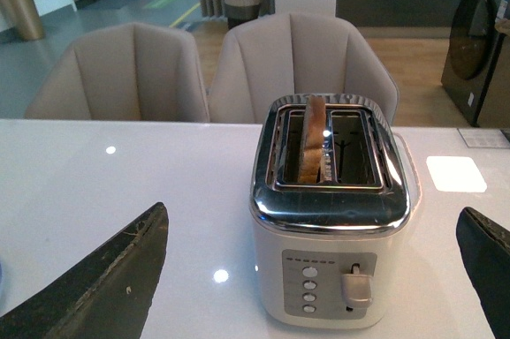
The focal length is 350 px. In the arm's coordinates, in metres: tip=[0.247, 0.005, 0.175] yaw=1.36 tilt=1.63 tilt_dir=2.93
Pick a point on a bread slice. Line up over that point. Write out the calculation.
Bread slice: pixel (315, 115)
Spot straight below the gripper: below the image
Gap right in the image ≈ 0.023 m
Gap up in the image ≈ 0.271 m
Image right, in the arm's axes = (cos(yaw), sin(yaw)) = (cos(1.36), sin(1.36)) = (0.209, 0.978)
Image up, in the arm's axes = (-sin(yaw), cos(yaw)) = (-0.978, 0.209)
Move = gap right · image right + gap up · image up = 0.023 · (0.209, 0.978) + 0.271 · (-0.978, 0.209) = (-0.260, 0.079) m
New position = tip + move = (0.247, 0.005) + (-0.260, 0.079) = (-0.013, 0.084) m
Distance to move = √((-0.260)² + 0.079²) = 0.272 m
Lined up before moving (within 0.02 m)? 0.272 ≥ 0.02, so no
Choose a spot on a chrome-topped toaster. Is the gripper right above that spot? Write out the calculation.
Chrome-topped toaster: pixel (329, 232)
Spot straight below the gripper: below the image
Gap right in the image ≈ 0.026 m
Gap up in the image ≈ 0.150 m
Image right, in the arm's axes = (cos(yaw), sin(yaw)) = (cos(1.36), sin(1.36)) = (0.209, 0.978)
Image up, in the arm's axes = (-sin(yaw), cos(yaw)) = (-0.978, 0.209)
Move = gap right · image right + gap up · image up = 0.026 · (0.209, 0.978) + 0.150 · (-0.978, 0.209) = (-0.141, 0.057) m
New position = tip + move = (0.247, 0.005) + (-0.141, 0.057) = (0.106, 0.062) m
Distance to move = √((-0.141)² + 0.057²) = 0.152 m
Lined up (within 0.02 m)? 0.152 ≥ 0.02, so no
